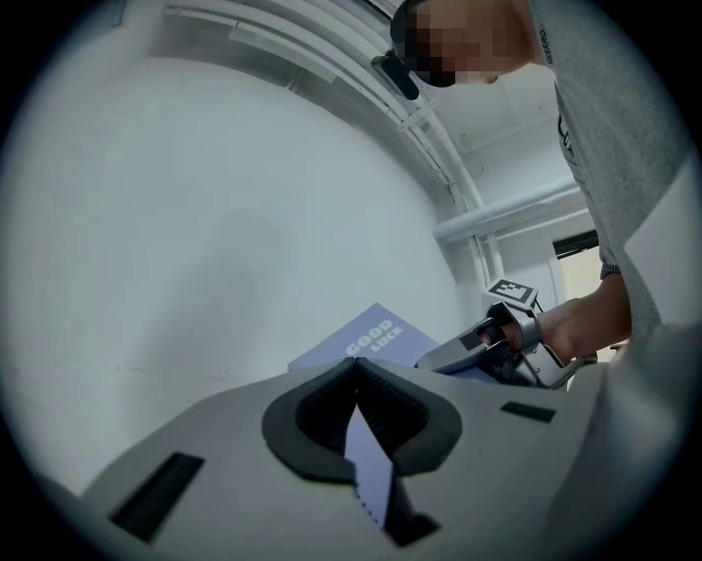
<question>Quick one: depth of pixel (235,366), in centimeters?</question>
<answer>34.1</answer>
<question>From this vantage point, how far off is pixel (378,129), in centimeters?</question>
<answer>145.0</answer>
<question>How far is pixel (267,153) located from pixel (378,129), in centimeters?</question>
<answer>154.5</answer>
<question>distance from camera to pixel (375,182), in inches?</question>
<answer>41.4</answer>
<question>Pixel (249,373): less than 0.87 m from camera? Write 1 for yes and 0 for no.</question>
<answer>1</answer>
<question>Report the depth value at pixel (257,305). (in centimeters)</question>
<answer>42.8</answer>
